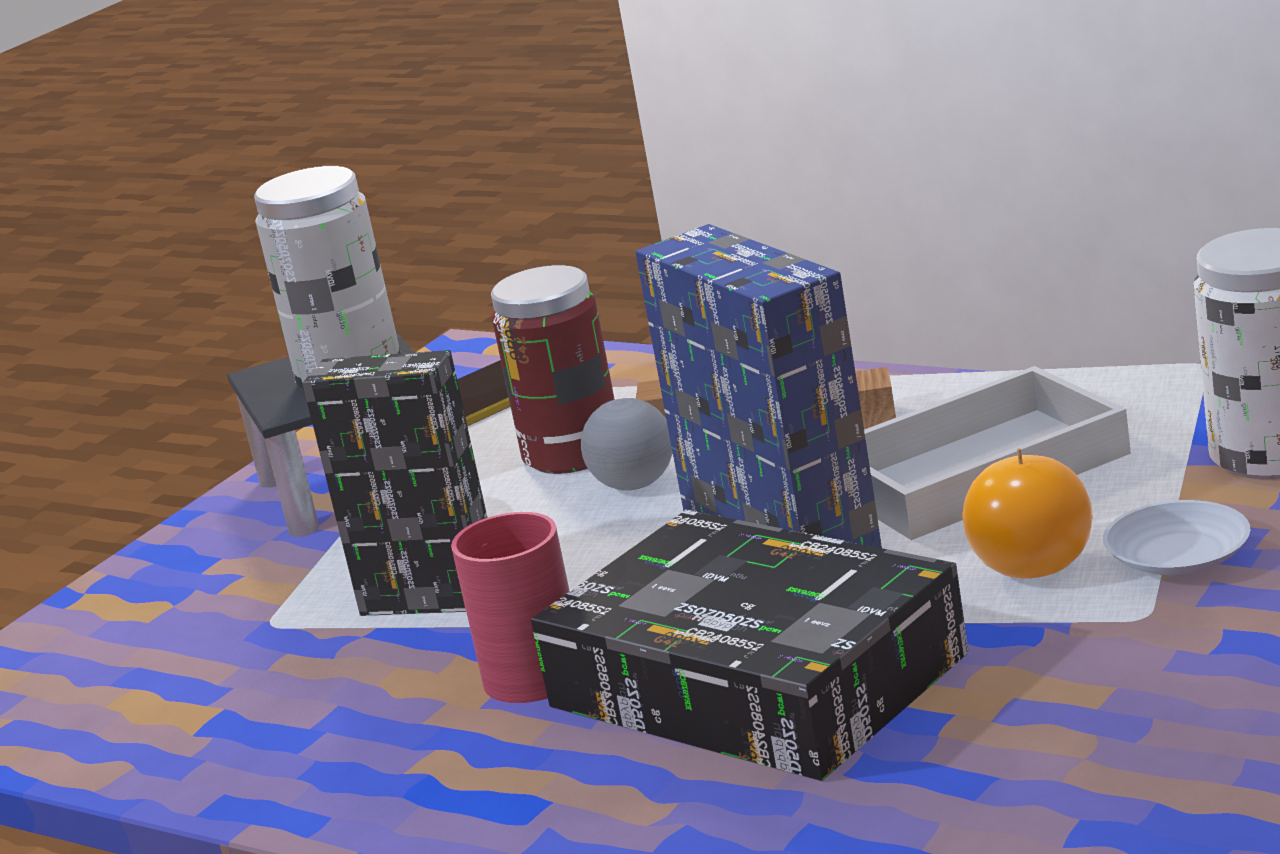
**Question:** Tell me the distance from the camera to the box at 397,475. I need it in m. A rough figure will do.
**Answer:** 1.6 meters.

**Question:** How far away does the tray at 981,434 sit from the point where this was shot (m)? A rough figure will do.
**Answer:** Approximately 1.8 meters.

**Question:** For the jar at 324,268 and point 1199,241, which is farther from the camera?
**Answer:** Point 1199,241 is further away.

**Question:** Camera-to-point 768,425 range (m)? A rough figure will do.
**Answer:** 1.6 meters.

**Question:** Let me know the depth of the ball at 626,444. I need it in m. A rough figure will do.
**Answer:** 1.8 meters, roughly.

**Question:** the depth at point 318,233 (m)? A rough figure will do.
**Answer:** Its depth is about 1.8 meters.

